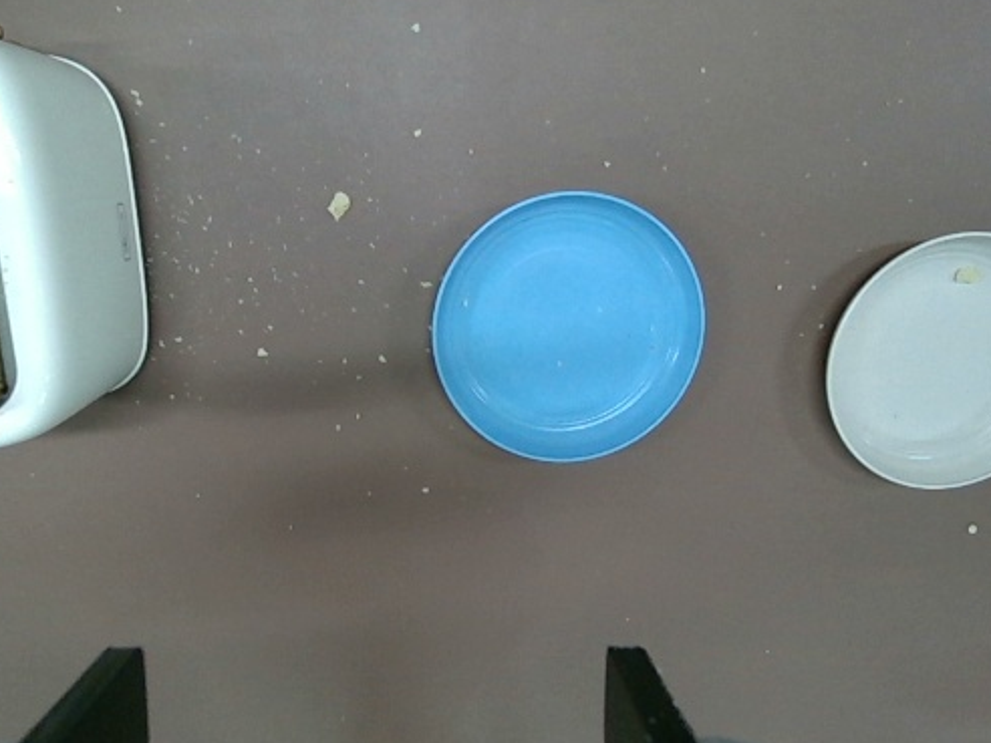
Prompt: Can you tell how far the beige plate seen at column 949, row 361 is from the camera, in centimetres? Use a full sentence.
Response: The distance from the camera to the beige plate seen at column 949, row 361 is 59.9 cm.

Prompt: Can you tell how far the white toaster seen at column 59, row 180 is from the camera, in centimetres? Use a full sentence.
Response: The distance from the camera to the white toaster seen at column 59, row 180 is 42.5 cm.

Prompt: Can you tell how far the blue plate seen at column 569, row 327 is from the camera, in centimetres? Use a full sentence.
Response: The distance from the camera to the blue plate seen at column 569, row 327 is 58.5 cm.

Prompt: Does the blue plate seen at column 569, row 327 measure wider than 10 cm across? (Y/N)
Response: Y

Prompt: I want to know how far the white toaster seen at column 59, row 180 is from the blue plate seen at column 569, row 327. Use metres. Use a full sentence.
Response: Going straight from the white toaster seen at column 59, row 180 to the blue plate seen at column 569, row 327 covers 0.354 m.

